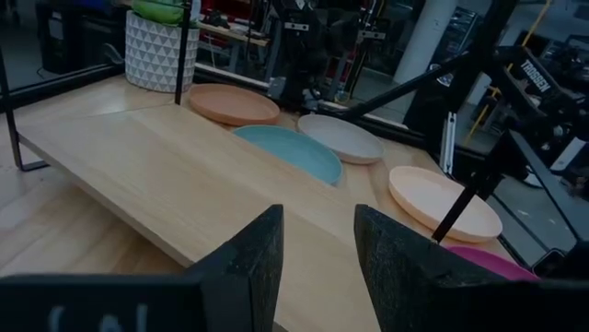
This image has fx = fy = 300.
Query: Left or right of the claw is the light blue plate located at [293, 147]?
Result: Left.
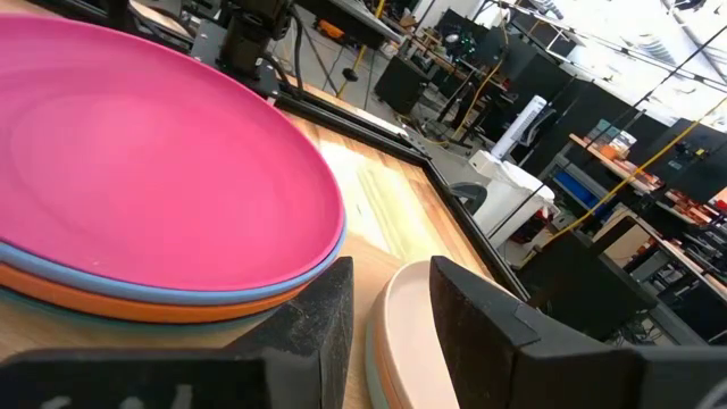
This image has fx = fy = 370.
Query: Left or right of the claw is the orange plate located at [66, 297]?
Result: Left.
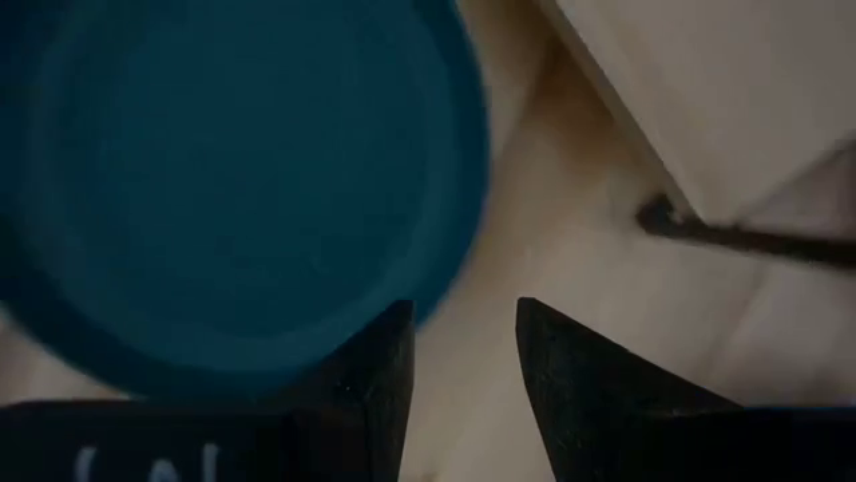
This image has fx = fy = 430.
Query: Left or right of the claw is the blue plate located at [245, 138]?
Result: Left.
